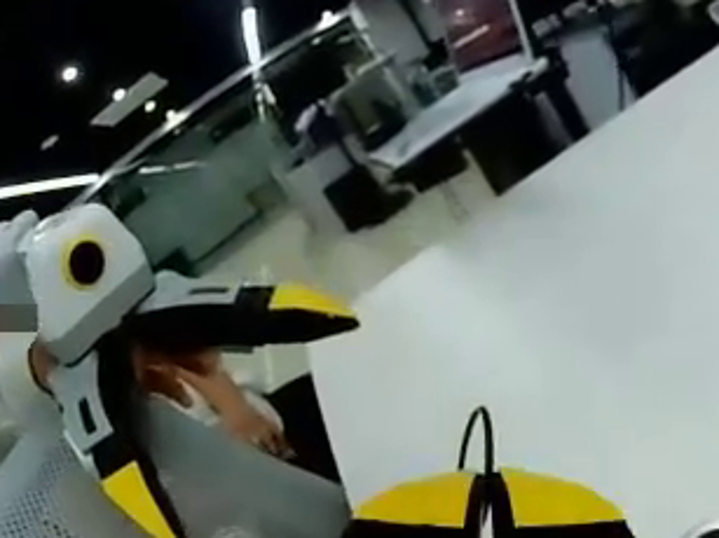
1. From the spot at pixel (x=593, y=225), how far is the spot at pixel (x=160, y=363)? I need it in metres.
0.365m
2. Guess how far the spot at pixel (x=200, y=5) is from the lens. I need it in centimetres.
379.3cm
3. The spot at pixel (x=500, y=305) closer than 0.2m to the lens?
No
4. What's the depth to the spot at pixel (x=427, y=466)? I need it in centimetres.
28.6cm
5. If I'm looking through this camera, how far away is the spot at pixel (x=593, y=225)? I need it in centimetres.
40.1cm
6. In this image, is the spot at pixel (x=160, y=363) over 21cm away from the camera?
Yes
